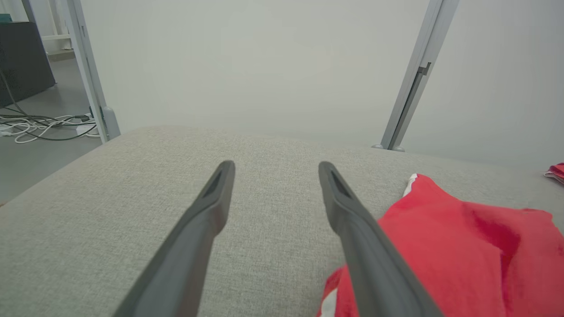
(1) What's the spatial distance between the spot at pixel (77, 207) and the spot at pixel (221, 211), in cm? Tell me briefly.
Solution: About 25.3 cm, straight-line.
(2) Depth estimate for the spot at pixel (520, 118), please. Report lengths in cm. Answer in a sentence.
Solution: I'd estimate 61.1 cm.
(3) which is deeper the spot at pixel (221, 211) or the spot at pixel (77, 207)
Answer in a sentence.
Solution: It would be the spot at pixel (77, 207).
